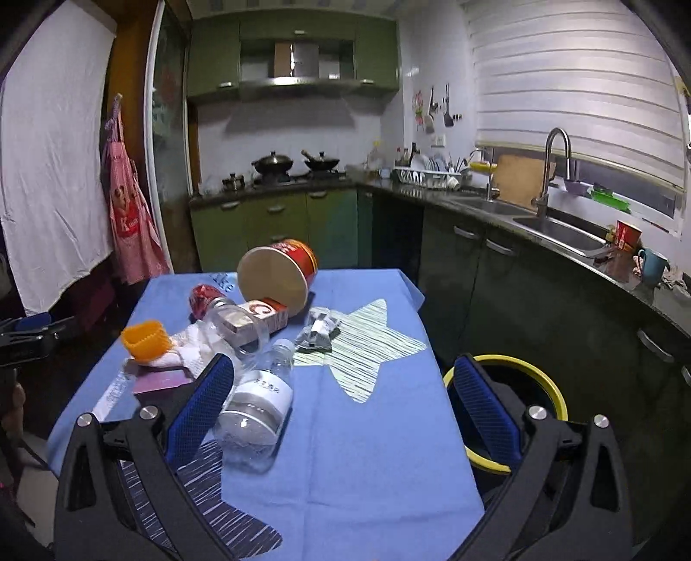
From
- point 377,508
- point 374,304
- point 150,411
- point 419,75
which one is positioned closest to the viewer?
point 150,411

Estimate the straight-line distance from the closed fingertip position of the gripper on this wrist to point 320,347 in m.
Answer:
0.271

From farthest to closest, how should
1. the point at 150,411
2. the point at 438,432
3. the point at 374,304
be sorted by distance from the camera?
the point at 374,304 > the point at 438,432 > the point at 150,411

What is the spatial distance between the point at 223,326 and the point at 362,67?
2.243 meters

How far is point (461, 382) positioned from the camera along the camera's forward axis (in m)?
0.103

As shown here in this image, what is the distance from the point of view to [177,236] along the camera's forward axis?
4.633 ft

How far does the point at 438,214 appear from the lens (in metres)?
1.081

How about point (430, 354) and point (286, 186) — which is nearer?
point (430, 354)

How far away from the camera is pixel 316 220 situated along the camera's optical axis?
193.5 centimetres

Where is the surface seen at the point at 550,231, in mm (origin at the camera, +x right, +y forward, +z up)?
(741, 719, 183)

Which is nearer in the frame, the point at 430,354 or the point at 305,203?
the point at 430,354

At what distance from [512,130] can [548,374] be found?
1307mm

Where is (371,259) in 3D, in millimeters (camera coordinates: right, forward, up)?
(204, 1908, 168)

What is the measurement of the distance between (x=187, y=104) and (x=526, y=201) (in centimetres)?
234.3

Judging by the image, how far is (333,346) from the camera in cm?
39.8

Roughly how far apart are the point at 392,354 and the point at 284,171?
1.914m

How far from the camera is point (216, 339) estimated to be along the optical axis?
29.6 cm

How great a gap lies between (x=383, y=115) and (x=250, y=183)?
1.381m

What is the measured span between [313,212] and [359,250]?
47.5 centimetres

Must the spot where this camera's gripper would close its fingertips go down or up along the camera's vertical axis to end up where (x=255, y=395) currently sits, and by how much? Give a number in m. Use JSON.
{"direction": "down", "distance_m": 0.079}

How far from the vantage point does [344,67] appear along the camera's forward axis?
1.767 meters

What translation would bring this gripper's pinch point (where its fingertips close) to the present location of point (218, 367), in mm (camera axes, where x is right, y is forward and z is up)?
(-53, -30, 1)

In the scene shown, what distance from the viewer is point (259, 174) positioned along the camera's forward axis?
2.060 meters

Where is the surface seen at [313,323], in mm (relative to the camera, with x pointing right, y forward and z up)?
(-48, 431, -66)

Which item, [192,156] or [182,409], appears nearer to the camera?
[182,409]

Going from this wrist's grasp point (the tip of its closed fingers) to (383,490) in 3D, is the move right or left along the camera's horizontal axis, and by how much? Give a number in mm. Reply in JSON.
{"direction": "right", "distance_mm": 38}

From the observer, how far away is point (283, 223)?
6.146ft
